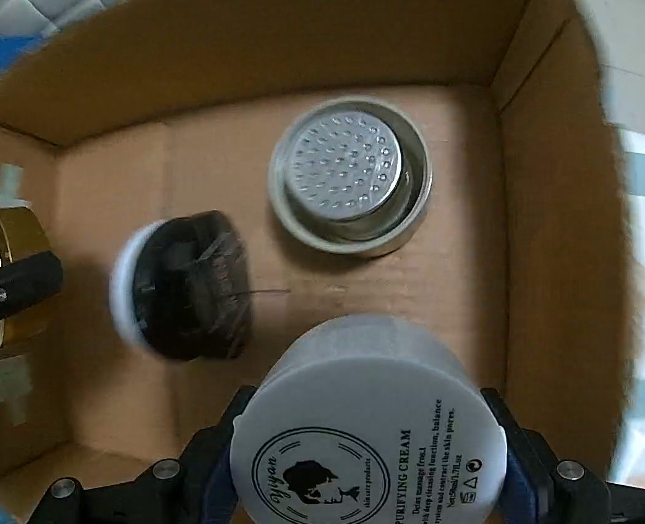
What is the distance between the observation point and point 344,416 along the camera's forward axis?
0.077 meters

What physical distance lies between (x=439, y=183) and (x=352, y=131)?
0.071m

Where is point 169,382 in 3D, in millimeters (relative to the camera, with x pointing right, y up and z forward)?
(-100, -75, 224)

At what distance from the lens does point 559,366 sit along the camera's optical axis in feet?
0.393

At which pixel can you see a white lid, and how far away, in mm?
[123,288], 155 mm

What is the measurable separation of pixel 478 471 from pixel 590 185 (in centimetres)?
9.3

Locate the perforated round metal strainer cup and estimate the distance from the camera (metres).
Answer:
(347, 177), 0.146 metres

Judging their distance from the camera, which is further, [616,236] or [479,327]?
[479,327]

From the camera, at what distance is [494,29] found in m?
0.143

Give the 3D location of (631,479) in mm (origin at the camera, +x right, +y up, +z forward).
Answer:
(206, -144, 162)

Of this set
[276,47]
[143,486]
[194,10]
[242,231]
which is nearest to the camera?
[143,486]

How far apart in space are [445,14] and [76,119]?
0.784ft

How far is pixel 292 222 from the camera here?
6.50 inches

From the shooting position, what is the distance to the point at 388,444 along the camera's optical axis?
7.6 cm

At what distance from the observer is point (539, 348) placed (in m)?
0.140

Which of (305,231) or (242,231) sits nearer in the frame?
(305,231)

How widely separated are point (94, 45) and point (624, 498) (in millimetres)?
264

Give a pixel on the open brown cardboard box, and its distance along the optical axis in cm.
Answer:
(550, 135), 12.3 cm

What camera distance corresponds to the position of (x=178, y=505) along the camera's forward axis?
66 millimetres

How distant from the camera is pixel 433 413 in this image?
0.074 meters
